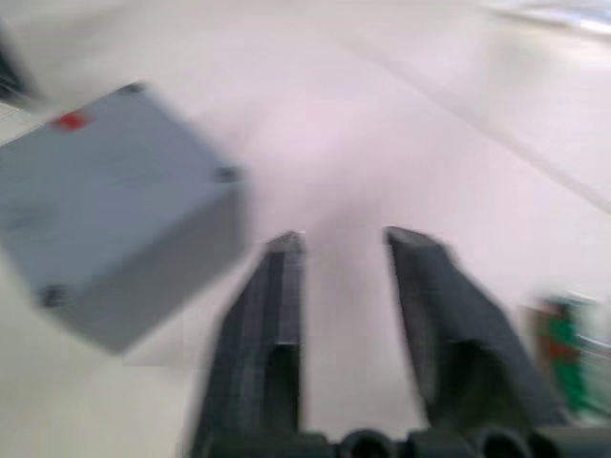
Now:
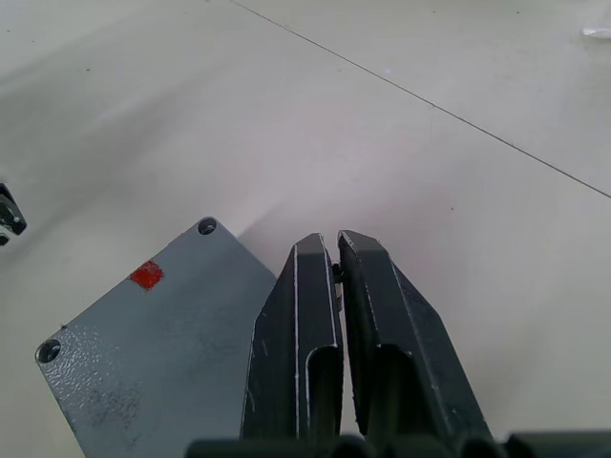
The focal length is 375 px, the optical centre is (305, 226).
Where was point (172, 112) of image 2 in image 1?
[91, 13]
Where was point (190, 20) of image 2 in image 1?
out of view
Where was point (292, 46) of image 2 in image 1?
out of view
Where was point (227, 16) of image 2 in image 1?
out of view
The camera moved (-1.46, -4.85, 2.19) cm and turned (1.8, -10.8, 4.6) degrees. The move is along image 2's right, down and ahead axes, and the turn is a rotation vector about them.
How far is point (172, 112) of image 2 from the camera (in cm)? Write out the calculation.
Same point in image 1: (91, 13)
Lens distortion: small
With the camera's turn undone = (91, 13) rotated by (-1.8, 10.8, -4.6) degrees = (165, 59)
Disparity in y = 59 - 112 = -53 px
Pixels from centre = 59 - 226 = -167 px
Depth = (focal length * move down - pixels from centre * move ahead) / disparity = (375 * (-4.85) - (-167) * 2.19) / (-53) = (-1818.75 - (-365.73)) / (-53) = -1453.02 / (-53) = 27.4 cm
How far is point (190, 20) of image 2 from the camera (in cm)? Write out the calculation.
Same point in image 1: out of view, so can't triangulate
Depth: about 33.3 cm
